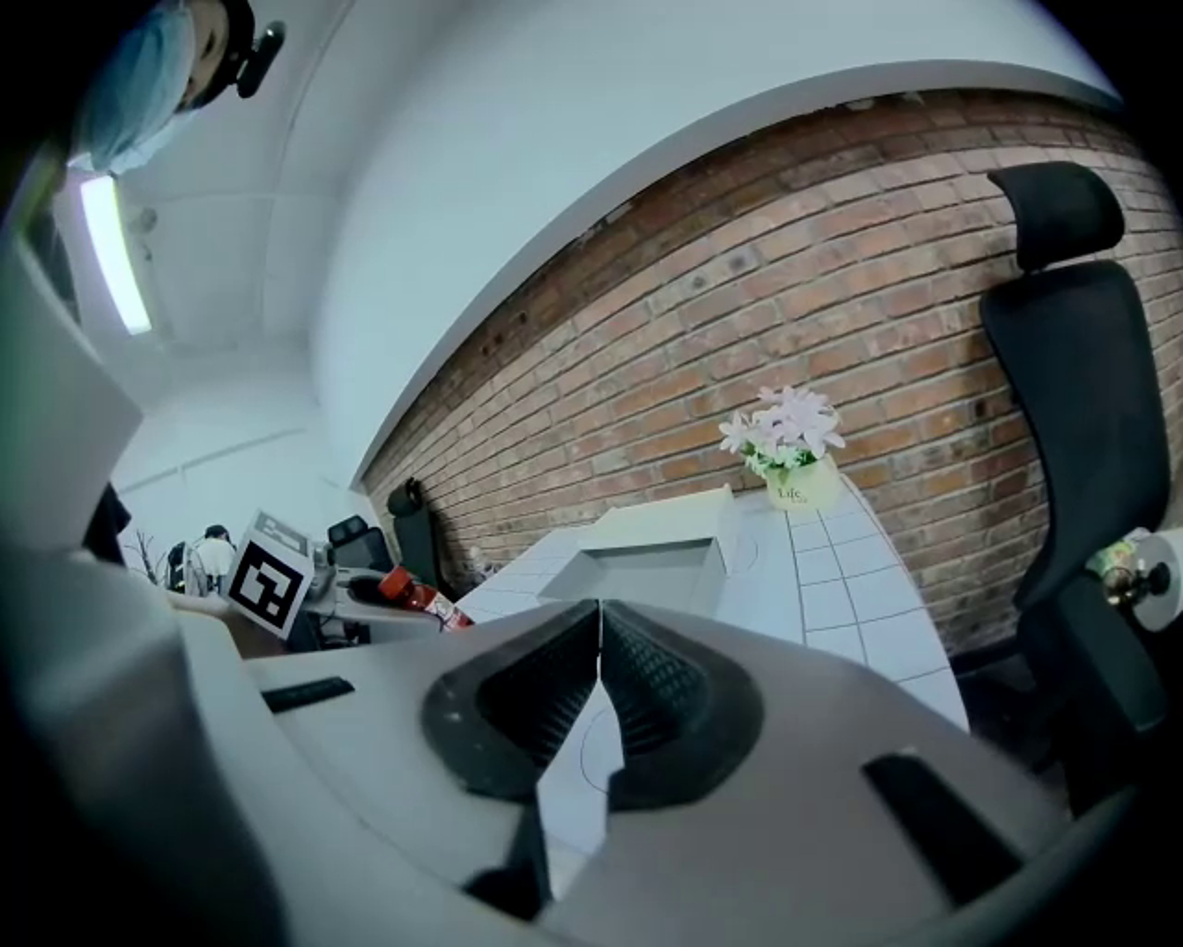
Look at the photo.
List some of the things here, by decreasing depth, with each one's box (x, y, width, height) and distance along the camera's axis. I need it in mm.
1. black office chair: [327, 516, 67, 56], 1829 mm
2. white storage box: [538, 486, 200, 132], 388 mm
3. potted white flower: [719, 387, 126, 123], 354 mm
4. red bottle: [379, 566, 94, 67], 227 mm

